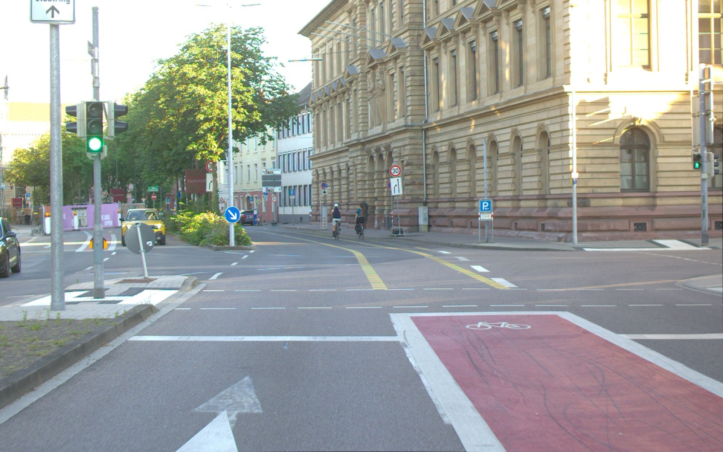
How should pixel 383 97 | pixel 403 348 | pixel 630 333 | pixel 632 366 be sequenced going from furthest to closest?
pixel 383 97, pixel 630 333, pixel 403 348, pixel 632 366

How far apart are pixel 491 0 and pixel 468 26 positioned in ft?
13.7

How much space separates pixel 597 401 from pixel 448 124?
57284mm

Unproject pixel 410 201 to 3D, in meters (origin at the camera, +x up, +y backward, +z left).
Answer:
(1.09, -71.93, -2.87)

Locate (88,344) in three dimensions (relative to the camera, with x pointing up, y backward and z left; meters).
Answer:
(-1.20, -12.71, 2.67)

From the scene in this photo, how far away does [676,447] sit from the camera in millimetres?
8318

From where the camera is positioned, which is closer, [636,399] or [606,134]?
[636,399]

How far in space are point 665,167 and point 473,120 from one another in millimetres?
15589

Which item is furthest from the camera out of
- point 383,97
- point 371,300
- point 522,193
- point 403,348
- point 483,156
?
point 383,97

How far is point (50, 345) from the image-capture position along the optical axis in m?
12.7

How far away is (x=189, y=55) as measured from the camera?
58196mm

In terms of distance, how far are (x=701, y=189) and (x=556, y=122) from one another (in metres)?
6.14

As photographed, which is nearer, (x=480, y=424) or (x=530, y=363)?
(x=480, y=424)

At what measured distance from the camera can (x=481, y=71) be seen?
6173 cm

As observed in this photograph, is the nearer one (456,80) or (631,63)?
(631,63)

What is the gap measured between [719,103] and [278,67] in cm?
2251

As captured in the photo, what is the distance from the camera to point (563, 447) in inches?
328

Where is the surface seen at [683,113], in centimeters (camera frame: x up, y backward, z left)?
(402, -4826, -1213)

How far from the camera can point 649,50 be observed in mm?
49073

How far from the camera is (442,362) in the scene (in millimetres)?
12529

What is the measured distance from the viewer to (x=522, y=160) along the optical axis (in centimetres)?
5505

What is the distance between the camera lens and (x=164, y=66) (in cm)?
5910

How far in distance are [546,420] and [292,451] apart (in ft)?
6.97
